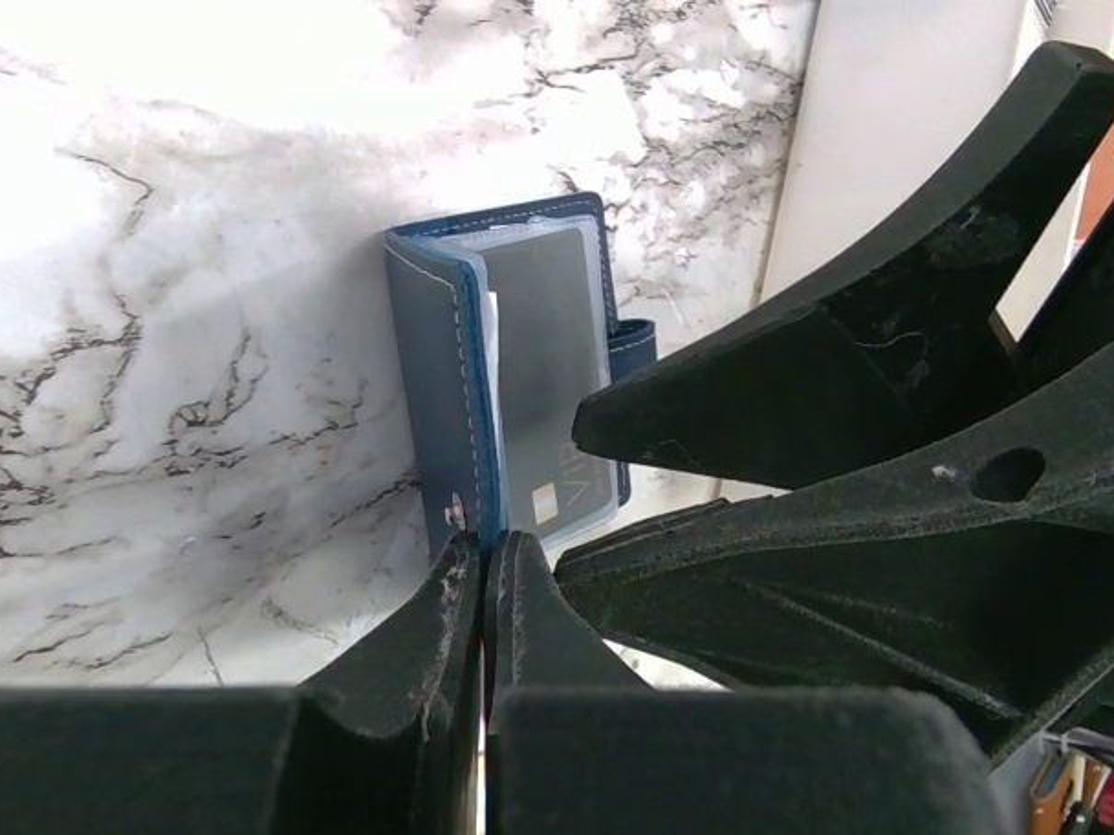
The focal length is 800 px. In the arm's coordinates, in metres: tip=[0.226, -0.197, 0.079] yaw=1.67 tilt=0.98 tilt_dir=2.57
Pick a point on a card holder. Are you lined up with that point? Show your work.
Card holder: pixel (479, 297)
Going straight down, the gripper lands at: (323, 493)
Gap right in the picture ~ -0.007 m, after correcting for the viewing angle (in raw pixels, the point is right of the landing spot)
Gap up in the picture ~ 0.046 m
Picture right, in the arm's axes = (cos(yaw), sin(yaw)) = (cos(1.67), sin(1.67)) = (-0.099, 0.995)
Picture up, in the arm's axes = (-sin(yaw), cos(yaw)) = (-0.995, -0.099)
Move = gap right * picture right + gap up * picture up = -0.007 * (-0.099, 0.995) + 0.046 * (-0.995, -0.099) = (-0.045, -0.012) m
New position = tip + move = (0.226, -0.197) + (-0.045, -0.012) = (0.181, -0.209) m
Distance to move = sqrt((-0.045)**2 + (-0.012)**2) = 0.047 m
Lined up (within 0.02 m)? 0.047 >= 0.02, so no
